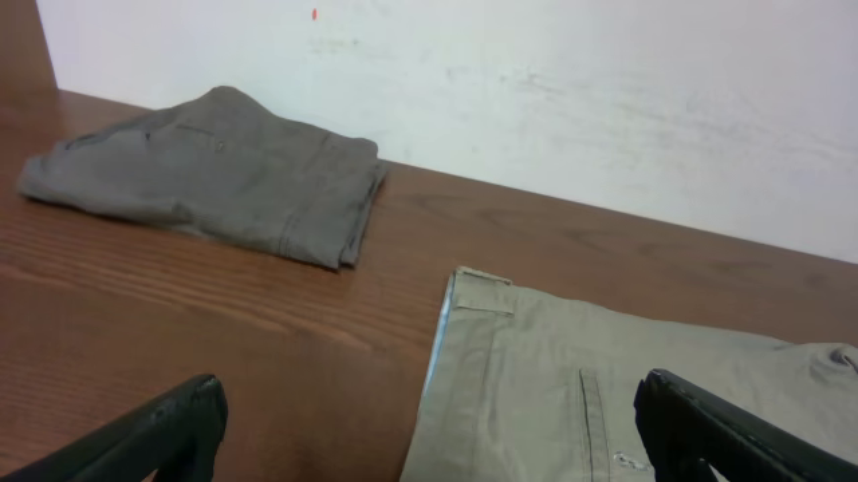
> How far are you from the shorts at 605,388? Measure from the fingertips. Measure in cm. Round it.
roughly 27 centimeters
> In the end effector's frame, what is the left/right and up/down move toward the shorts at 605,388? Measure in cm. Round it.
13 centimeters to the right and 17 centimeters down
